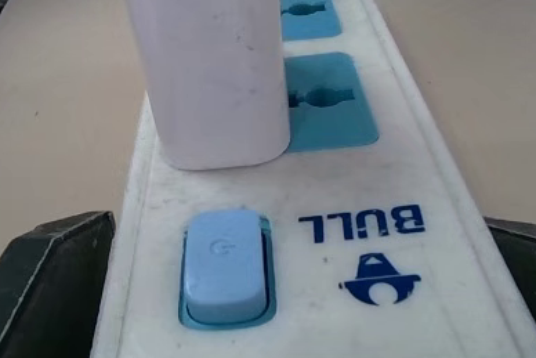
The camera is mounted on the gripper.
Judging by the image, how wide do you think the blue switch at pixel <224, 267> is (centimeters)? About 1.1 centimetres.
Depth of the charger at pixel <196, 10> from the viewer (centimeters)? Roughly 7.5 centimetres from the viewpoint.
How far back from the lens is the blue switch at pixel <224, 267> (centimeters)? 7.2 centimetres, roughly.
